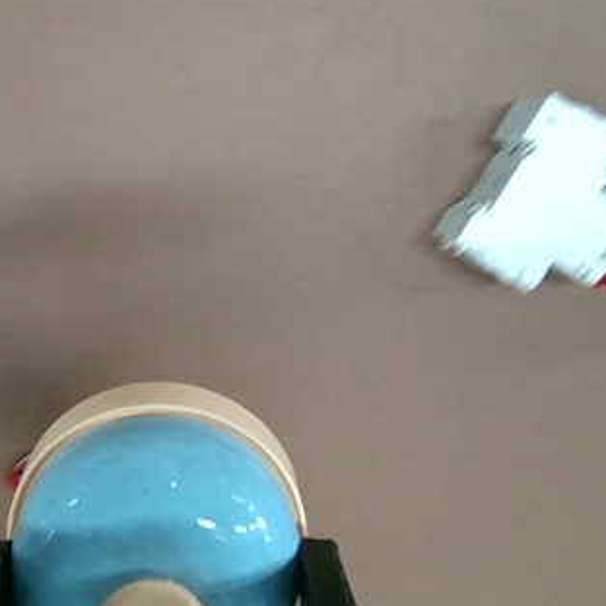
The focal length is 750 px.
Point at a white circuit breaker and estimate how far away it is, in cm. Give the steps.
Pixel: (552, 208)
Endpoints: (508, 282), (599, 113)
Size in the image = √((599 − 508)² + (282 − 113)²) = 192 px
Physical size ≈ 8.0 cm
Depth = focal length × physical size ÷ size in the image = 750 × 8.0 ÷ 192 = 31.2 cm
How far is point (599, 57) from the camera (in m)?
0.343
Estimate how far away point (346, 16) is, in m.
0.338
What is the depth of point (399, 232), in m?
0.358
